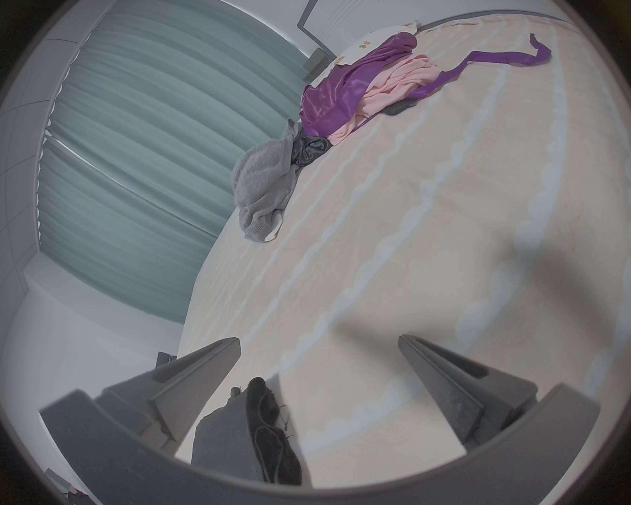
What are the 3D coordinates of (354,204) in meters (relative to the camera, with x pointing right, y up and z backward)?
(0.042, 0.051, -0.181)

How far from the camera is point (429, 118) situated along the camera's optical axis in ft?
0.477

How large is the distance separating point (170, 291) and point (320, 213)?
92.43 inches

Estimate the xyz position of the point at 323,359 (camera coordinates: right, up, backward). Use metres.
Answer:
(0.006, -0.085, -0.126)

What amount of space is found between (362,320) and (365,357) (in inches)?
1.03

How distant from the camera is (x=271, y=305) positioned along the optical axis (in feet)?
0.708

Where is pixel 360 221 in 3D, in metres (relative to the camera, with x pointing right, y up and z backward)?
(0.043, 0.029, -0.163)

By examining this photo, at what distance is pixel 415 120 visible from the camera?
16.2 centimetres

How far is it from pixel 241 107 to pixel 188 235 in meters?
1.205

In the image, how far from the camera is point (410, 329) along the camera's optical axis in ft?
0.299

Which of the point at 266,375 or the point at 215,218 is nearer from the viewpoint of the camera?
the point at 266,375

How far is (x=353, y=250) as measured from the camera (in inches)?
6.09

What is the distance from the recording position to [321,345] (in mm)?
134

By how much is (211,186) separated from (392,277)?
5.221 feet

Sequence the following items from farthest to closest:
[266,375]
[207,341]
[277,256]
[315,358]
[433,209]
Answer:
[207,341], [277,256], [266,375], [315,358], [433,209]

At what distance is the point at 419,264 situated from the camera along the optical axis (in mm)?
104

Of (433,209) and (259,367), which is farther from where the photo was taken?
(259,367)

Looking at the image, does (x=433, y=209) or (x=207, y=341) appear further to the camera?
(x=207, y=341)

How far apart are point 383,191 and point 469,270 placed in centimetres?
10.6

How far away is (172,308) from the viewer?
6.023ft

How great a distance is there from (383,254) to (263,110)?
1535 mm

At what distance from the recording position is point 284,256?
9.68 inches

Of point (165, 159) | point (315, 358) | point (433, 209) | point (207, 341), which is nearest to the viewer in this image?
point (433, 209)
